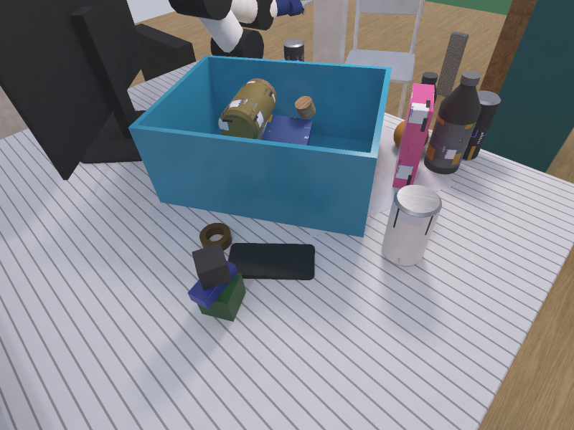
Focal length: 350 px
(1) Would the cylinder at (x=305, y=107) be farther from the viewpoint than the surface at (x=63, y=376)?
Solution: Yes.
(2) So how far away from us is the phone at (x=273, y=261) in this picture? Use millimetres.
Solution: About 565mm.
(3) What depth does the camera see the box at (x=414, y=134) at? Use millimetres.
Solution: About 593mm.
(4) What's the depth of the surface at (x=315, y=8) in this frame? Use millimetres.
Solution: About 2176mm.
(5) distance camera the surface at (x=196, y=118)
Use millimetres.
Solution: About 752mm.
